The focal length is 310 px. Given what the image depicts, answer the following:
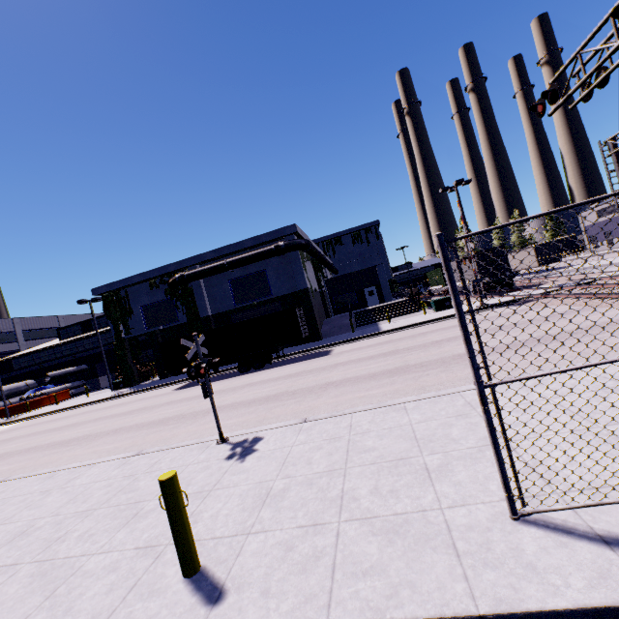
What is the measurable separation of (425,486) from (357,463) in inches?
51.1

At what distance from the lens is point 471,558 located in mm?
2936

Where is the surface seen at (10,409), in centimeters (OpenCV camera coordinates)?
(-3443, 1151, 3559)

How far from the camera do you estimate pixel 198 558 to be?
12.4 ft

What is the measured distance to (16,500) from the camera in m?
7.67

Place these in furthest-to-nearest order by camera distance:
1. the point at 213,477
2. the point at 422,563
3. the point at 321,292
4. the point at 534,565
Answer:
the point at 321,292
the point at 213,477
the point at 422,563
the point at 534,565

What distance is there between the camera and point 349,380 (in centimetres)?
1195

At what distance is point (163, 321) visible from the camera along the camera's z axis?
103ft

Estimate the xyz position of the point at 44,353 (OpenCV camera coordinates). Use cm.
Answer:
(-3876, 643, 4519)

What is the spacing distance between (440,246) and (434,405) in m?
4.64

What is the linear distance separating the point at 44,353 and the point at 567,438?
58892 millimetres

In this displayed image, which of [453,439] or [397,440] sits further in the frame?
[397,440]

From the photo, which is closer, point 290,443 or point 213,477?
point 213,477

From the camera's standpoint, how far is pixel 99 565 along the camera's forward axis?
430cm

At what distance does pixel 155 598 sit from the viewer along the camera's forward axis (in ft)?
11.4

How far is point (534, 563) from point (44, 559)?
664 cm

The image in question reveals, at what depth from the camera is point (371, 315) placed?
109 feet

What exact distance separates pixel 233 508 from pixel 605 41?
657 inches

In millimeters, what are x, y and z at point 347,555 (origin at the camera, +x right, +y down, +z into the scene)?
(413, 2664, 3350)

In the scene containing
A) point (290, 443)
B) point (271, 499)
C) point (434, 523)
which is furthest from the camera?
point (290, 443)

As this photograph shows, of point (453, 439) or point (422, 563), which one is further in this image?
point (453, 439)

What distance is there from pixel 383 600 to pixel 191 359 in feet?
73.1

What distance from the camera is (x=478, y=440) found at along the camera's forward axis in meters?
4.92
